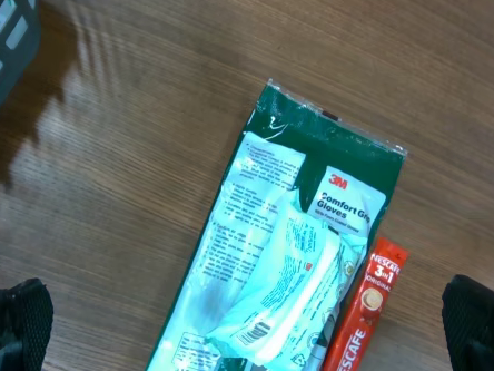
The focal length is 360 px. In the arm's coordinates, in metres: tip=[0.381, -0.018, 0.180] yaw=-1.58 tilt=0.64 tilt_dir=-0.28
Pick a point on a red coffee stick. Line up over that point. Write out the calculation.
Red coffee stick: pixel (349, 343)
Going straight down, the gripper lands at: (206, 252)
Offset right in the image ≈ 0.116 m
Offset up in the image ≈ -0.071 m
Image right, in the arm's axes = (cos(yaw), sin(yaw)) = (cos(-1.58), sin(-1.58)) = (-0.009, -1.000)
Image up, in the arm's axes = (-sin(yaw), cos(yaw)) = (1.000, -0.009)
Move = offset right × image right + offset up × image up = 0.116 × (-0.009, -1.000) + (-0.071) × (1.000, -0.009) = (-0.072, -0.115) m
Target = tip + move = (0.381, -0.018) + (-0.072, -0.115) = (0.309, -0.133) m
Distance to move = √((-0.072)² + (-0.115)²) = 0.136 m
Lined up already (within 0.02 m)? 0.136 ≥ 0.02, so no
